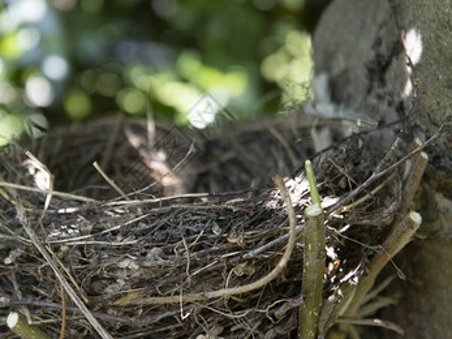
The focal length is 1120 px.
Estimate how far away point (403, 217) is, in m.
0.312
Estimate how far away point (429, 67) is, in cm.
31.5
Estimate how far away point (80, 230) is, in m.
0.319
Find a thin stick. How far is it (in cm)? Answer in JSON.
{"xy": [4, 185], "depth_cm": 33.4}
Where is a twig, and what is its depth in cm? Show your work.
Location: (236, 288)
Edge pixels: (111, 304), (296, 230)
Size in pixels = √((296 - 111)² + (304 - 230)²) = 199 px
True size ≈ 5.3 cm
Distance from the camera = focal length · true size / size in pixels = 1120 · 5.3 / 199 = 29.8 cm
